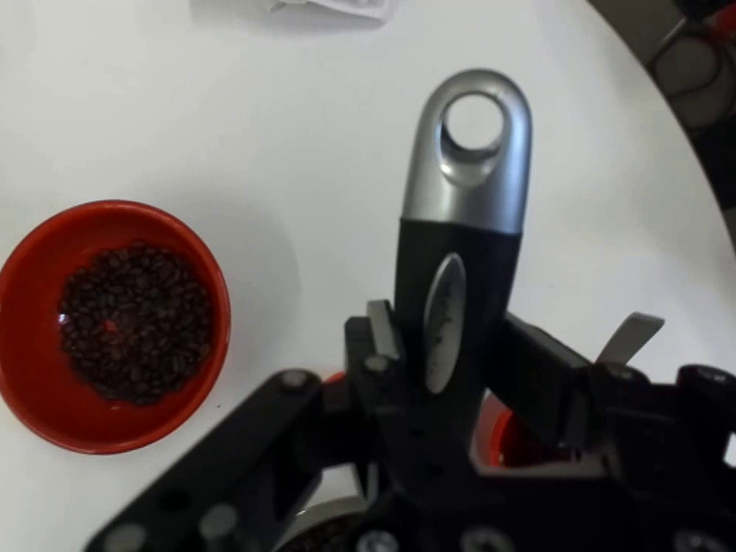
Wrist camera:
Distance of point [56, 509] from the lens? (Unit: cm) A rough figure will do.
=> 40 centimetres.
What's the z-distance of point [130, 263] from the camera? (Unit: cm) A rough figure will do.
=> 40 centimetres.
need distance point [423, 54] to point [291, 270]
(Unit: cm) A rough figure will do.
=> 19 centimetres.
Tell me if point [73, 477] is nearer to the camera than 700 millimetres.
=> Yes.
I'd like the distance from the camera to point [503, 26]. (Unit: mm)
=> 433 millimetres.
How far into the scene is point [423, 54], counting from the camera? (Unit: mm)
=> 433 millimetres.
